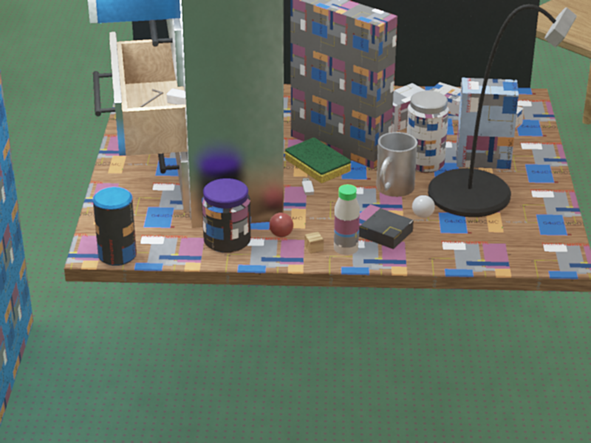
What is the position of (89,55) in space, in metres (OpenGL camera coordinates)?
(-0.679, 0.548, -4.408)

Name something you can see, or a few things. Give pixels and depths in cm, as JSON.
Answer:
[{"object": "sponge", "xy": [318, 160], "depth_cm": 252.2}, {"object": "box", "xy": [490, 123], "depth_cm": 249.3}]

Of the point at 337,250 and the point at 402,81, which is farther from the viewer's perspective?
the point at 402,81

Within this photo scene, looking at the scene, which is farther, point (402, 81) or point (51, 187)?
point (51, 187)

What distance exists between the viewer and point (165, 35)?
308.1 centimetres

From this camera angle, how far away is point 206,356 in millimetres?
3109

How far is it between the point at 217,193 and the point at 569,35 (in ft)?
5.07

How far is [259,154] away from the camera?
2.31 metres

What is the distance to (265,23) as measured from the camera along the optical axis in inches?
85.70

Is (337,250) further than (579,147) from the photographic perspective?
No

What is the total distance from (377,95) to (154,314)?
1.03m

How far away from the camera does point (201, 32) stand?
2.17 metres

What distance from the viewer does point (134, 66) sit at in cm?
250.2

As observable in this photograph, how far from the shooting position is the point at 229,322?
321.6 centimetres

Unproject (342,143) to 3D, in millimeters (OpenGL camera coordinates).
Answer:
(90, 149, -2564)

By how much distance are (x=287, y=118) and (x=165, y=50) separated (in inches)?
13.04

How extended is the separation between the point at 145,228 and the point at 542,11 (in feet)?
2.56

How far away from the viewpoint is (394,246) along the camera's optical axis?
2320 mm
